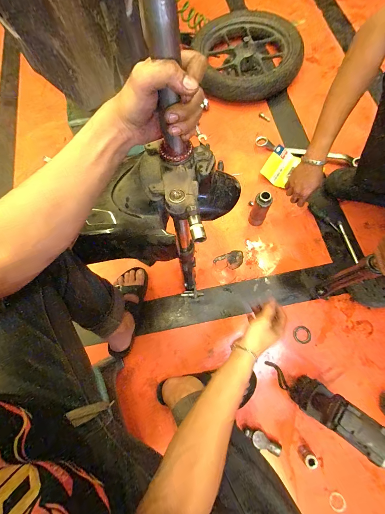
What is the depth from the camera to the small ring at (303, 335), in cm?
67.0
